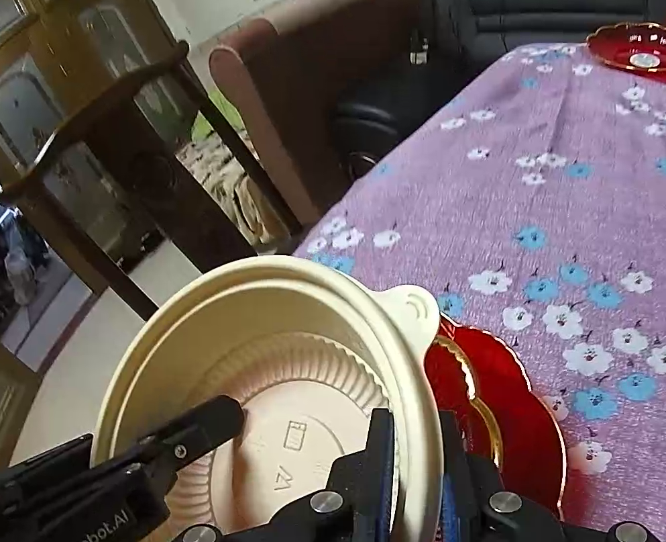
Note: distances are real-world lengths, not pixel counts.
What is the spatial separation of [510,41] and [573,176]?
1.214 metres

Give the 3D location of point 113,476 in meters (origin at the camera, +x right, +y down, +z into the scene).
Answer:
(-0.070, 0.058, 0.101)

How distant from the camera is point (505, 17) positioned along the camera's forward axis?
1159 mm

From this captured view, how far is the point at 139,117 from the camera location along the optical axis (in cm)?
66.4

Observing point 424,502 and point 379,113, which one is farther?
point 379,113

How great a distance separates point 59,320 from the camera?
9.561 feet

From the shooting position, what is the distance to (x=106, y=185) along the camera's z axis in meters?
2.748

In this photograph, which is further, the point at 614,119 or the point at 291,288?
the point at 614,119

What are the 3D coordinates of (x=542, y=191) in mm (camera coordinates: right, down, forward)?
(163, -67, 293)

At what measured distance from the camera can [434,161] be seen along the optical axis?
374 millimetres

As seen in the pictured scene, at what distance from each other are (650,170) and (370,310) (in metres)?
0.301

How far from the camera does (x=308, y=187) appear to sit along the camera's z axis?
140.7 cm

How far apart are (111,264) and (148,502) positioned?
61.0cm

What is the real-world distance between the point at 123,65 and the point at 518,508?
3.363 m

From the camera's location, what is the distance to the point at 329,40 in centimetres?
126.0

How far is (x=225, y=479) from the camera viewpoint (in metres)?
0.152

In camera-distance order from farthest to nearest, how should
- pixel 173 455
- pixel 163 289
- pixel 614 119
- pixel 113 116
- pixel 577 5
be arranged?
pixel 163 289
pixel 577 5
pixel 113 116
pixel 614 119
pixel 173 455

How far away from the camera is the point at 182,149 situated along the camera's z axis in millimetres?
2601

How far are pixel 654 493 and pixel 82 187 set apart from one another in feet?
10.779

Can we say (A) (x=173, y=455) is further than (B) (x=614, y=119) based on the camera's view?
No

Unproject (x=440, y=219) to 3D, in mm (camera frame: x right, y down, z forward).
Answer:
(83, -41, 314)

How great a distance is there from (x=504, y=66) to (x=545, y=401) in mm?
484

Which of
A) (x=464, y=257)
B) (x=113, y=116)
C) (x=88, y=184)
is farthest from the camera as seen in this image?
(x=88, y=184)
